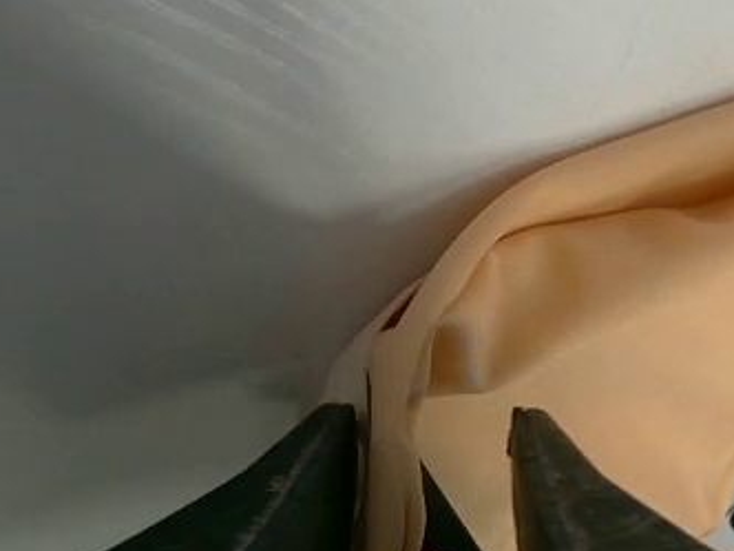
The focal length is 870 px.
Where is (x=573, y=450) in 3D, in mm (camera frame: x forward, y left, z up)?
(125, -31, -26)

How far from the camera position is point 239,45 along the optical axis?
0.364 feet

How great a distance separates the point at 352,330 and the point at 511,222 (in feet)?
0.117

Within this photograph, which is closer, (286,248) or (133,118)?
(133,118)

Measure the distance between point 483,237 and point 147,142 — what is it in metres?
0.063

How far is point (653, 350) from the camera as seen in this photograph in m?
0.214

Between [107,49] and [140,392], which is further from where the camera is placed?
[140,392]

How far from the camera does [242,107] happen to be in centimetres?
11.7

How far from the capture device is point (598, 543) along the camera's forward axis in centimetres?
9.5

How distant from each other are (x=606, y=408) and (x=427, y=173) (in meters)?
0.111

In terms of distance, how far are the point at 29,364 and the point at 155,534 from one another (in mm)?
45

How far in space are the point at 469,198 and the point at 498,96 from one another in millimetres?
21

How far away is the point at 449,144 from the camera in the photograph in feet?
0.463

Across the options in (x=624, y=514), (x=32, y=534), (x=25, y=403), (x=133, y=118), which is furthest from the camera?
(x=32, y=534)

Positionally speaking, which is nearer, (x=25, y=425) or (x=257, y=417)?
(x=25, y=425)

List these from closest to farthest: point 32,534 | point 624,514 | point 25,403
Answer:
1. point 624,514
2. point 25,403
3. point 32,534

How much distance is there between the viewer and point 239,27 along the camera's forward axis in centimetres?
10.9

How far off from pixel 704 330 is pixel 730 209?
5.1cm

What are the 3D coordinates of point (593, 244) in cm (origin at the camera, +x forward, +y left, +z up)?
(16.7, -4.5, 0.6)

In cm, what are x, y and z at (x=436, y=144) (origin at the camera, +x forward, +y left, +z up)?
(14.0, -1.1, 2.1)

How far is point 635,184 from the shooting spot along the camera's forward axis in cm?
16.5

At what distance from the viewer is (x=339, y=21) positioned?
11.5cm

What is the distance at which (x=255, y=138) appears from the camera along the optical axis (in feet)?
0.399
